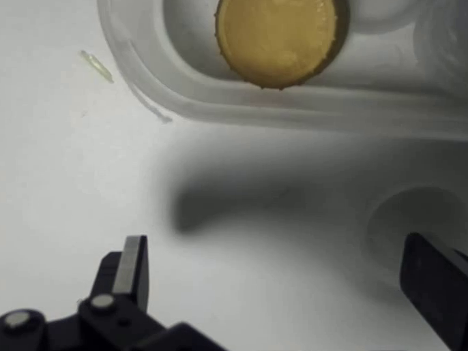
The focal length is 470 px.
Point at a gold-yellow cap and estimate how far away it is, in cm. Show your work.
Location: (277, 23)
Opposite edges: (215, 21), (349, 21)
Size in pixels = 349 − 215 = 134 px
Physical size ≈ 3.9 cm
Depth = focal length × physical size / size in pixels = 470 × 3.9 / 134 = 13.7 cm
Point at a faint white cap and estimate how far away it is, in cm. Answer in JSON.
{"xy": [420, 214], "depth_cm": 16.6}
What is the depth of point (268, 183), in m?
0.171
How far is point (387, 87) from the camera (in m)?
0.153
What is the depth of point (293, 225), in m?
0.174
